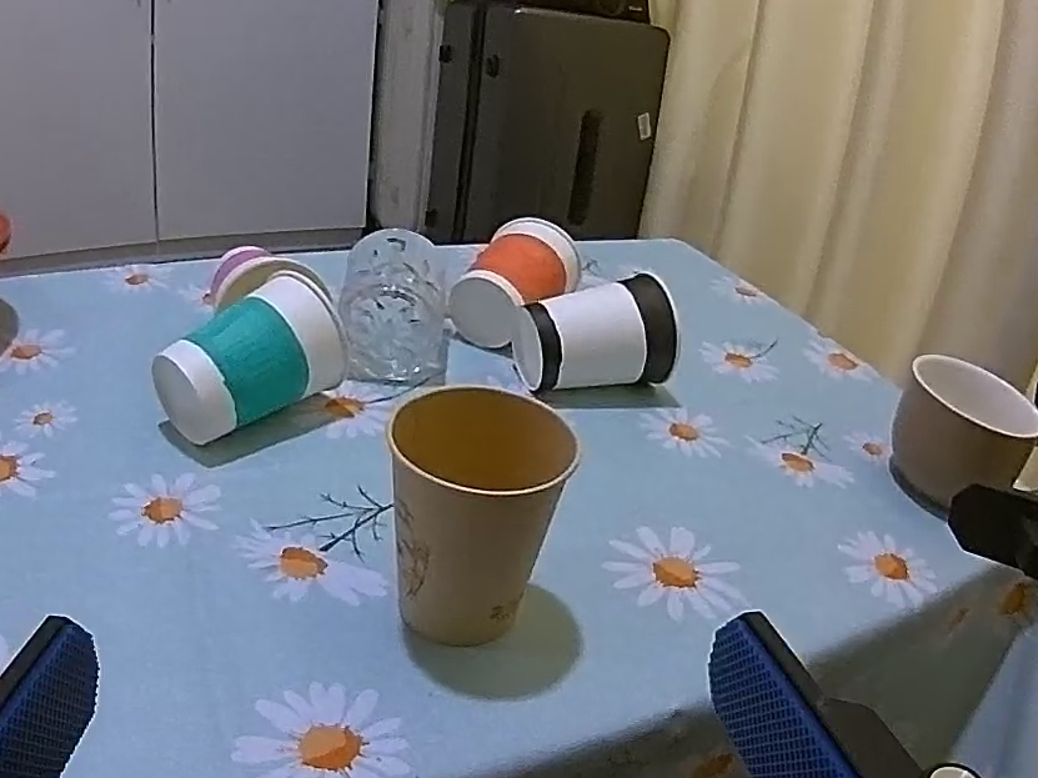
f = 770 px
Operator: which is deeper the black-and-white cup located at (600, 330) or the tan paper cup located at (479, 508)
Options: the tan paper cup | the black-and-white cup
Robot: the black-and-white cup
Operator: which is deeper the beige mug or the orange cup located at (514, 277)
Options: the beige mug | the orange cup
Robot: the orange cup
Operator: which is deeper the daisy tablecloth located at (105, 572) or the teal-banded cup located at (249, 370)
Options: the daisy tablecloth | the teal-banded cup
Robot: the teal-banded cup
